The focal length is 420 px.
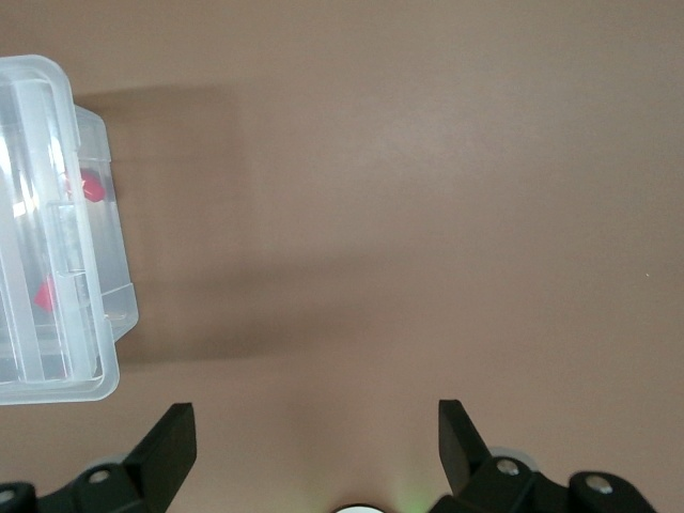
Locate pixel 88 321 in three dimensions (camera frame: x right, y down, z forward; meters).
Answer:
(-0.311, 0.076, 0.498)

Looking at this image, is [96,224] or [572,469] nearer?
[96,224]

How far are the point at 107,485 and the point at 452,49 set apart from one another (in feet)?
2.04

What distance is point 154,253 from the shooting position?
0.65 meters

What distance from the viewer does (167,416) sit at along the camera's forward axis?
0.449ft

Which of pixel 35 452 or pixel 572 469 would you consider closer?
pixel 572 469

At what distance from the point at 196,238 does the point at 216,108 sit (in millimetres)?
198

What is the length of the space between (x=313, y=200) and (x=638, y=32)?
0.50m

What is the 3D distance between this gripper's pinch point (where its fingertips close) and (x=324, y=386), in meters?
0.53

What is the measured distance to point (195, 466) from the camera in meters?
0.71

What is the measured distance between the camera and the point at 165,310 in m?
0.67

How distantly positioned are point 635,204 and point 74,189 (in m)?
0.74

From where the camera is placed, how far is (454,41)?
57.1 centimetres

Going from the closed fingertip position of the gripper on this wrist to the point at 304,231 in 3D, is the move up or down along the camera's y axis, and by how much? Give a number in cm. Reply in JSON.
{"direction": "up", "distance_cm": 10.0}

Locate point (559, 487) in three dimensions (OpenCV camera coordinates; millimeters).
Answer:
(54, 58, 104)

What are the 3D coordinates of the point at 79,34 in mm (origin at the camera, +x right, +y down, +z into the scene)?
(-389, -328, 601)

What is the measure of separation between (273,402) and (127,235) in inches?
13.95

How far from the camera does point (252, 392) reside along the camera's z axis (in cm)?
67.9

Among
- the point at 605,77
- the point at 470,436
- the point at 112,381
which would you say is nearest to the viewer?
the point at 470,436

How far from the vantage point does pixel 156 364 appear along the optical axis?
26.80 inches

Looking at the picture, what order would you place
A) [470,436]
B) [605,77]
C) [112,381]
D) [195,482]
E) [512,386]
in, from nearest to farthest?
[470,436], [112,381], [605,77], [512,386], [195,482]

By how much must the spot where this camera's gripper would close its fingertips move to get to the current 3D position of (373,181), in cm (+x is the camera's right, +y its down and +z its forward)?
(5.3, -17.3, 44.7)

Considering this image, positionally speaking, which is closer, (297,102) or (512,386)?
(297,102)

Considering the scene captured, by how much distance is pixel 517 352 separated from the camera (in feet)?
2.10

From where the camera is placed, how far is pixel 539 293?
0.62m

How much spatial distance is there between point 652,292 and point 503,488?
0.67 meters

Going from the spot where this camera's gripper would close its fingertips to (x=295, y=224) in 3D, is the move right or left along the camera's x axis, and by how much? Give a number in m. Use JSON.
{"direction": "left", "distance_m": 0.064}
